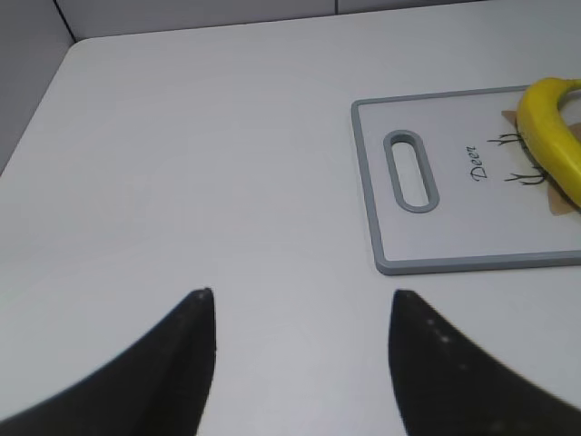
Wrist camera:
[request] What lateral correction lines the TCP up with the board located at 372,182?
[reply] Right by 7.6 centimeters
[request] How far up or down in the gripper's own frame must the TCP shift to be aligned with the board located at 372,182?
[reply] Down by 6.4 centimeters
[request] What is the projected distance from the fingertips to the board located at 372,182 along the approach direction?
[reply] Roughly 31.2 centimeters
